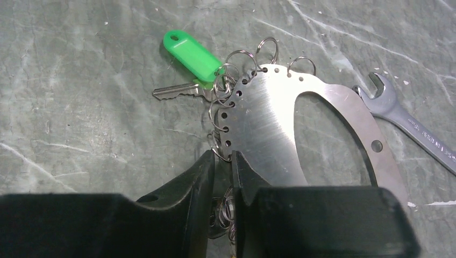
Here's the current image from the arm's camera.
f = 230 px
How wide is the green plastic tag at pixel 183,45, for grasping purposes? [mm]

18 mm

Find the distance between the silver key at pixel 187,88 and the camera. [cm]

16.2 cm

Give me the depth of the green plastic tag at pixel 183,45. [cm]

15.9 cm

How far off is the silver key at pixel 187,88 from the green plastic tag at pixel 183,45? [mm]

29 mm

